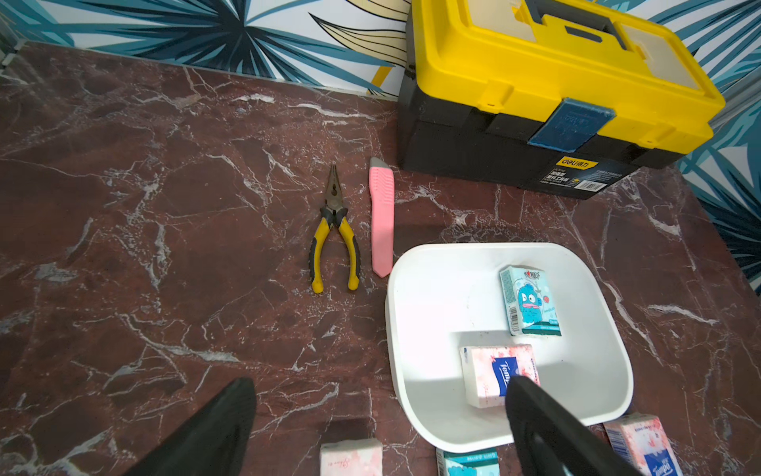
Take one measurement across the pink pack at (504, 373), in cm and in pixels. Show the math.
Actual size ≈ 7.7 cm
Edge pixels: (464, 379), (536, 369)
Apparent size = √((536 − 464)² + (379 − 369)²) = 73 px
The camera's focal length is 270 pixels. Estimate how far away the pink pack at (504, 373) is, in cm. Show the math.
Distance from the camera = focal length × actual size ÷ apparent size = 270 × 7.7 ÷ 73 = 28.5 cm
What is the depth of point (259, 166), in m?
0.343
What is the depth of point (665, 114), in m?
0.293
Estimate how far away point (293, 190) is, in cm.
33.9
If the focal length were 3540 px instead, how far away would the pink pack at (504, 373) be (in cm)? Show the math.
Distance from the camera = focal length × actual size ÷ apparent size = 3540 × 7.7 ÷ 73 = 373.4 cm
